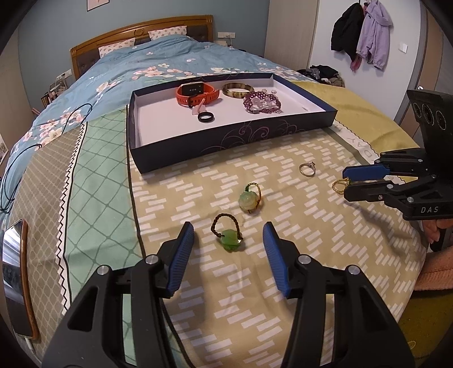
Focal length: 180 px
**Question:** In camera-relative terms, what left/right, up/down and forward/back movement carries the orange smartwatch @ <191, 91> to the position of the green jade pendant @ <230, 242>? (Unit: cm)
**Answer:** 6.8cm to the right, 20.4cm down, 15.7cm back.

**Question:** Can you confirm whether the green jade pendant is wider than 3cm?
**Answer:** No.

